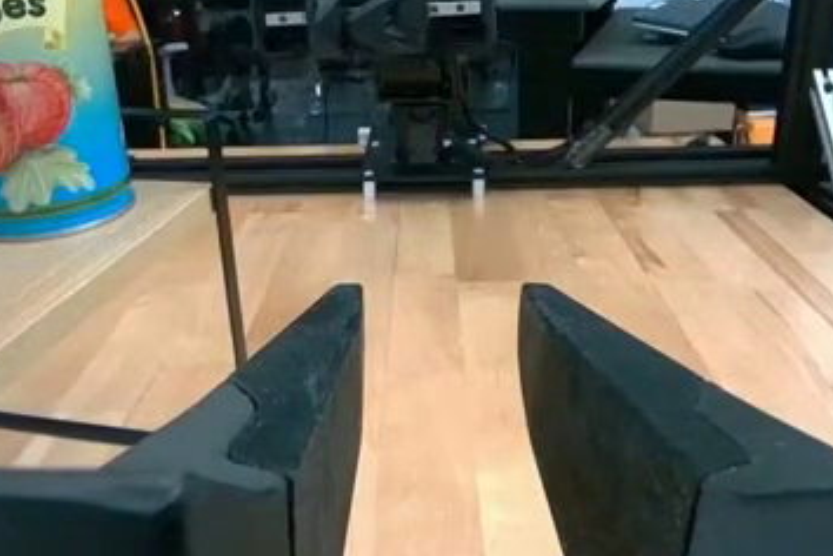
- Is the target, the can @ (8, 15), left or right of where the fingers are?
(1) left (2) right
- 1
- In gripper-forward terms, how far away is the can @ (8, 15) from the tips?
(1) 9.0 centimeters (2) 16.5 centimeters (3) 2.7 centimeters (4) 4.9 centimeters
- 2
